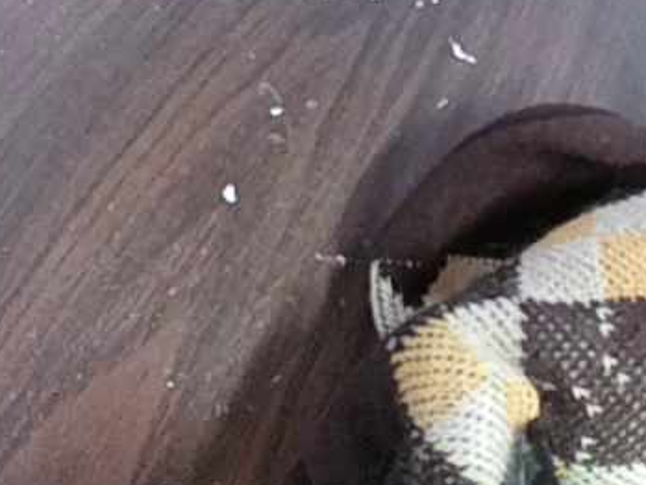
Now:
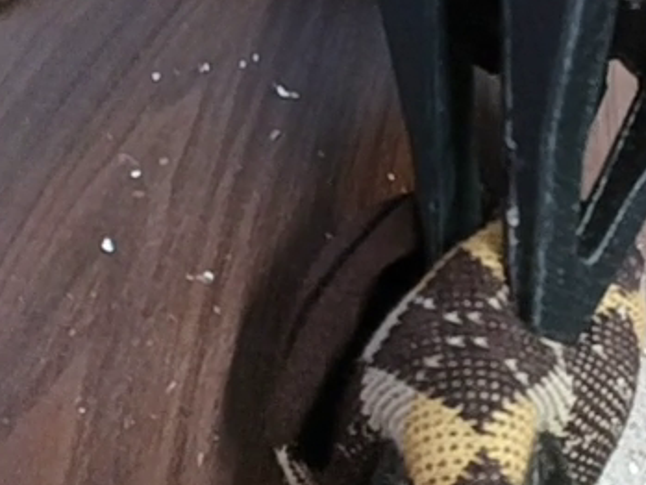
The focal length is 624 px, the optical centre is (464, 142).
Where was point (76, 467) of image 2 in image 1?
[154, 445]
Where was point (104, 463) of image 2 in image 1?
[186, 448]
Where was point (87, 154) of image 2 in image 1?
[223, 72]
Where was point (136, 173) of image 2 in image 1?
[276, 110]
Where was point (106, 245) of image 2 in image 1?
[228, 193]
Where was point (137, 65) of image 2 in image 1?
out of view
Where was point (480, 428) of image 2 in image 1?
moved
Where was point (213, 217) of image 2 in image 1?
[358, 189]
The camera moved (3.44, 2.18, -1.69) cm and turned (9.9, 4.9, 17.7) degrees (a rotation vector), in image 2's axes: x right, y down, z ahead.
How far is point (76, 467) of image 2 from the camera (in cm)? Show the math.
Same point in image 1: (154, 445)
Lens distortion: too large to triangulate
Depth: about 9.5 cm
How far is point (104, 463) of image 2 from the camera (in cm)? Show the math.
Same point in image 1: (186, 448)
Lens distortion: too large to triangulate
Depth: about 9.8 cm
